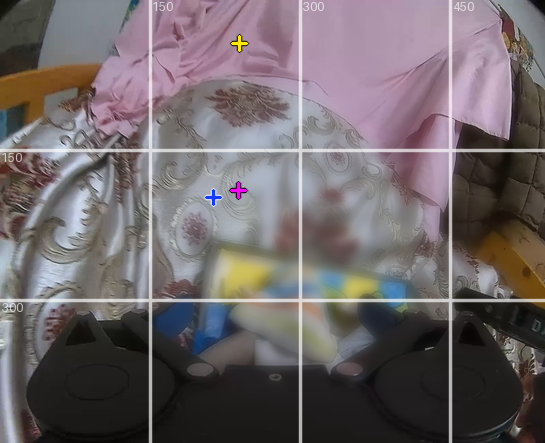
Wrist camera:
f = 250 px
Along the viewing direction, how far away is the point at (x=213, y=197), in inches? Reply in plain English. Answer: Roughly 13.3 inches.
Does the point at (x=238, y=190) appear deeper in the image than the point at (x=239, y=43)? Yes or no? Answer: no
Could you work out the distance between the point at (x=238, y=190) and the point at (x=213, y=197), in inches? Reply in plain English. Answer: Roughly 1.5 inches in a straight line.
